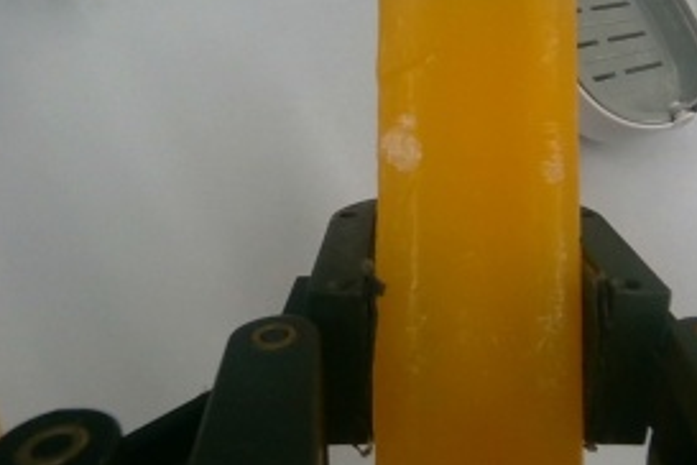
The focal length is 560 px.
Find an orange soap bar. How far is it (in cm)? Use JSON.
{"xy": [478, 233], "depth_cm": 8.2}
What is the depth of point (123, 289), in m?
0.230
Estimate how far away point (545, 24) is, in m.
0.086
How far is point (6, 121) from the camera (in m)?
0.240
